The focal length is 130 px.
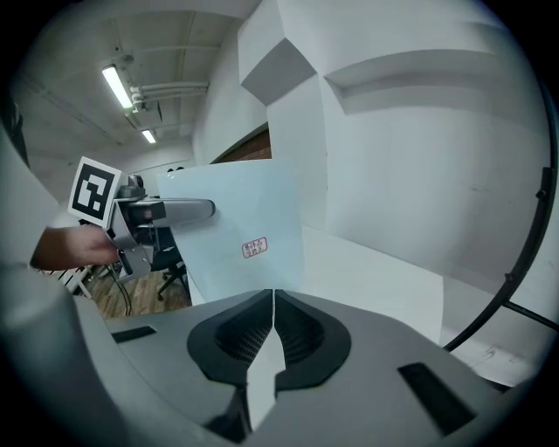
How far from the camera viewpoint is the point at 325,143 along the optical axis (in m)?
0.48

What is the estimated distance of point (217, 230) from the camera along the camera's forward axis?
17.5 cm

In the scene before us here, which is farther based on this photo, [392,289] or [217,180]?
[392,289]

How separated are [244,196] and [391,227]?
2.220ft

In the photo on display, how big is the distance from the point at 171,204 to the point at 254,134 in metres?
1.21

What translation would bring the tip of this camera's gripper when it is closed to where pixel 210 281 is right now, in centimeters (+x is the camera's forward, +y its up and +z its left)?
(7.5, -3.6, 9.9)

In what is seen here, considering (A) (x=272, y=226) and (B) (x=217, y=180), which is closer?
(B) (x=217, y=180)

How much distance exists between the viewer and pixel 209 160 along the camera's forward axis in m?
2.34

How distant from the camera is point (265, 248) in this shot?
8.61 inches

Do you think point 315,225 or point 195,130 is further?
point 195,130

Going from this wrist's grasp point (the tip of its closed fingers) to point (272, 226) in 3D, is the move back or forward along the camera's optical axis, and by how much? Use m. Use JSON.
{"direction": "forward", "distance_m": 0.113}

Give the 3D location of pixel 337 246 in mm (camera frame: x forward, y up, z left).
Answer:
(513, -94, -243)

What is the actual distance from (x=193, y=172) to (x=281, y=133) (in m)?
0.68

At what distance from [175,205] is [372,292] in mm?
473

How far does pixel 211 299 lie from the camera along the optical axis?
18.7 centimetres

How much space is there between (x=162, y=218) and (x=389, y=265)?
58.8cm

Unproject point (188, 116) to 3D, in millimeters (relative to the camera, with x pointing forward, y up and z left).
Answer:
(2568, 2932, 2462)

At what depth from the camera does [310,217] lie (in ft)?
2.28

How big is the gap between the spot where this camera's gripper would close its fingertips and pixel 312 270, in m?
0.35

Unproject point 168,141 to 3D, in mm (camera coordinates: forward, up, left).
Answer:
(3447, 2959, 3972)

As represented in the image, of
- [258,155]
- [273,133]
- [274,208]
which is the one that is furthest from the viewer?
[258,155]

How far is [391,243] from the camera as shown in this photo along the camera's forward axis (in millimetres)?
531

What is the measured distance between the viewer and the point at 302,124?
0.53 metres

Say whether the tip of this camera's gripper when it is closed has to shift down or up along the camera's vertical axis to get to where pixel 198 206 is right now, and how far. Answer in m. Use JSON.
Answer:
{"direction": "up", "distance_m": 0.075}

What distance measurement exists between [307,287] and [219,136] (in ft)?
6.82

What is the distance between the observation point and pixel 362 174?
0.56 m

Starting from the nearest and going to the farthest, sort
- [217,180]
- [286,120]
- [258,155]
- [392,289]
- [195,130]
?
[217,180] → [392,289] → [286,120] → [258,155] → [195,130]
